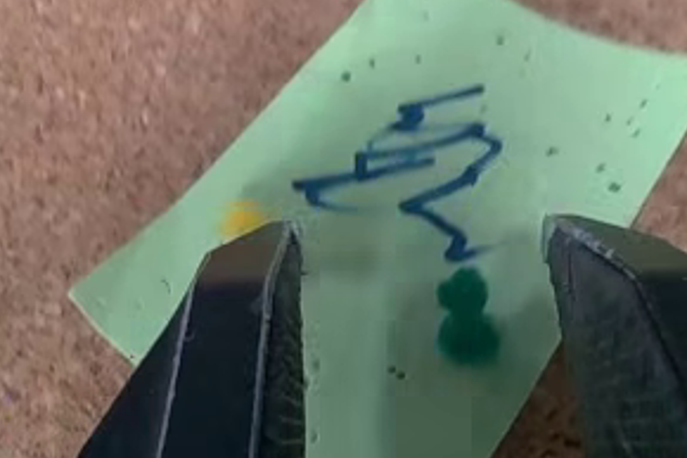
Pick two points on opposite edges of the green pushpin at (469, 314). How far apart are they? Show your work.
Real span ≈ 1.3 cm
Edge pixels: (469, 269), (469, 364)
Span in pixels = 364 - 269 = 95 px
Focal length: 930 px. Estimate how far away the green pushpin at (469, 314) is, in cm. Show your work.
Depth = focal length * real span / span in pixels = 930 * 1.3 / 95 = 12.7 cm
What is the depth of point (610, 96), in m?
0.139
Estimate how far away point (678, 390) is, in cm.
6.6
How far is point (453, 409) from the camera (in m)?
0.116
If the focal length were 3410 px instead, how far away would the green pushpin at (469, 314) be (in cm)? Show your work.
Depth = focal length * real span / span in pixels = 3410 * 1.3 / 95 = 46.7 cm
